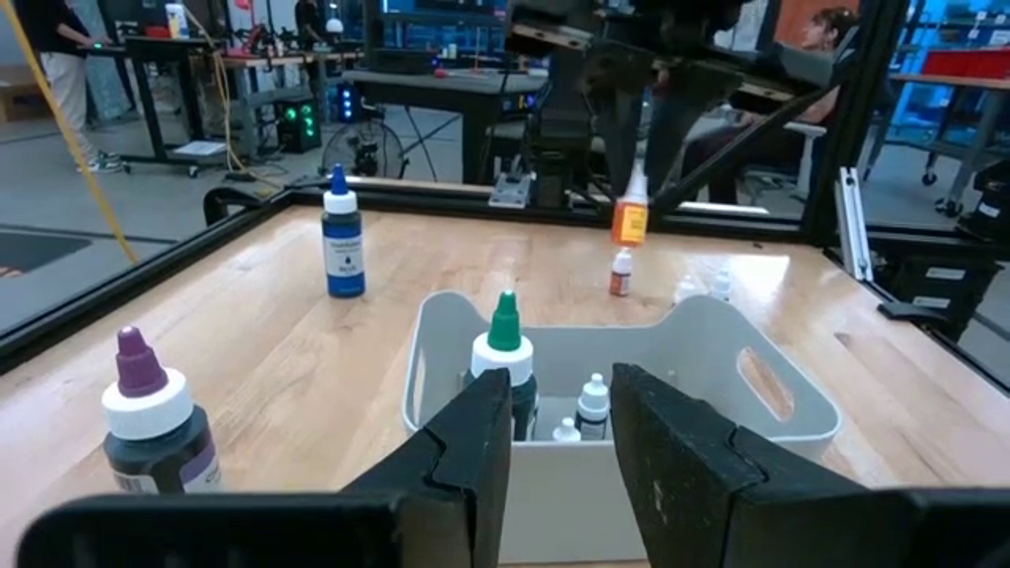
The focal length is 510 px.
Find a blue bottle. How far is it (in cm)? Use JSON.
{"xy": [341, 218], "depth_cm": 43.1}
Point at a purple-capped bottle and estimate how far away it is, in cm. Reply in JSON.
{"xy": [160, 442], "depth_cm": 18.6}
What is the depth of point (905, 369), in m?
0.40
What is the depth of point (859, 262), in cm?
57.7
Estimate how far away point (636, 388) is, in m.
0.09
